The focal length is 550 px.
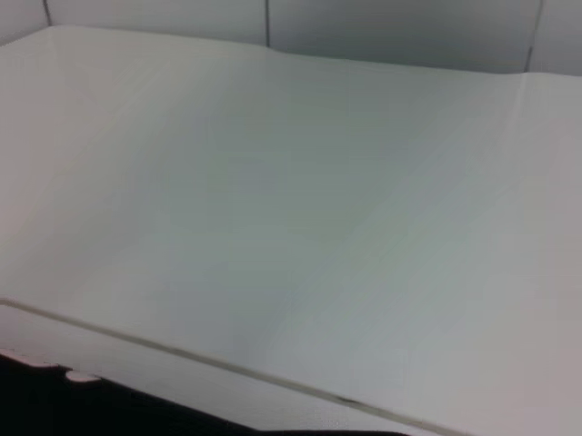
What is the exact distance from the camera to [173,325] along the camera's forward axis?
37.3cm

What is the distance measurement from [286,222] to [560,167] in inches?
11.21

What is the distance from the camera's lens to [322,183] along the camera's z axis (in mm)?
529

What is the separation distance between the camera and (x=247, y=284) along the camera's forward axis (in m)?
0.407

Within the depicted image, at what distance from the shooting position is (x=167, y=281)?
41.2 centimetres

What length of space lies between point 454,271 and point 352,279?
0.078 metres

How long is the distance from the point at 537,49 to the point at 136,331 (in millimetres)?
652

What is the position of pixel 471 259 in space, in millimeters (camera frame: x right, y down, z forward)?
(136, 31, 430)

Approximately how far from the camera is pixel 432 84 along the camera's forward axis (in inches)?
29.33

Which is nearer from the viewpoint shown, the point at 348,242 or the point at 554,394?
the point at 554,394

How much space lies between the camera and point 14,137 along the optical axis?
618 millimetres

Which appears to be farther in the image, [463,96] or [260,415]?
[463,96]

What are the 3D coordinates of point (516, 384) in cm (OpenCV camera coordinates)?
(13.1, 9.8, 33.0)

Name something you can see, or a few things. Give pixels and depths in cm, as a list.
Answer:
- dark strip (136, 412): 31.6 cm

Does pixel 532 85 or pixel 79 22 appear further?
pixel 79 22

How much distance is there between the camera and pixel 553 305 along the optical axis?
0.387 meters

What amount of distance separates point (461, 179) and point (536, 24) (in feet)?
1.106

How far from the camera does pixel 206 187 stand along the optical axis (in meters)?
0.524
